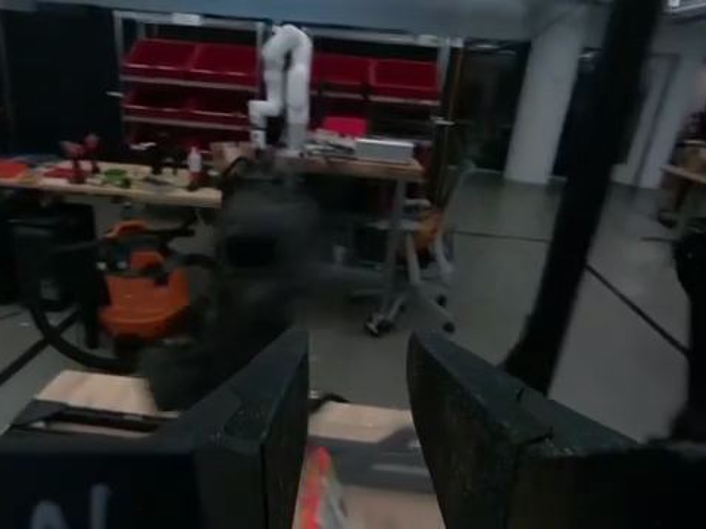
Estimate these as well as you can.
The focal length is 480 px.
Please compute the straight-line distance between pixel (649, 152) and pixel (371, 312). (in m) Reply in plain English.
The 3D distance between pixel (649, 152) and pixel (371, 312) comes to 4.91 m.
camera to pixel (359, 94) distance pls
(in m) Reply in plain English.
Pixel (359, 94) has a depth from the camera of 3.98 m.
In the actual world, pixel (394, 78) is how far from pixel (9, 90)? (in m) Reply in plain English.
The segment joining pixel (394, 78) and pixel (9, 90) has a length of 3.64 m.
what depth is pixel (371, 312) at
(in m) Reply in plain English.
In camera coordinates, pixel (371, 312) has a depth of 3.20 m.
